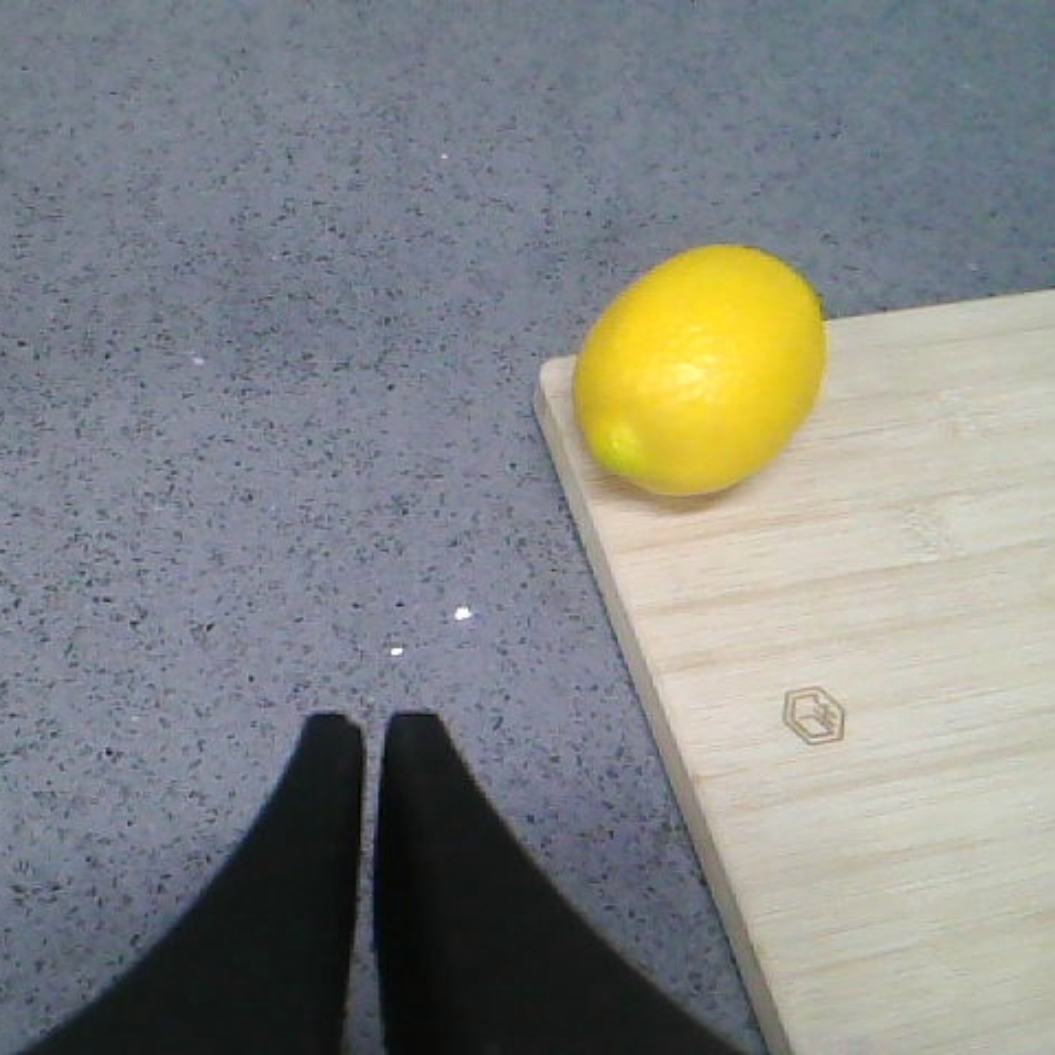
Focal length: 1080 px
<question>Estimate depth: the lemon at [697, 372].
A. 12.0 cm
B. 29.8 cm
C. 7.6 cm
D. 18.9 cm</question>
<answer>B</answer>
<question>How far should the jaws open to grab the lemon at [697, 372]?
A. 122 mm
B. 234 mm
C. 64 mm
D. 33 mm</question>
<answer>C</answer>
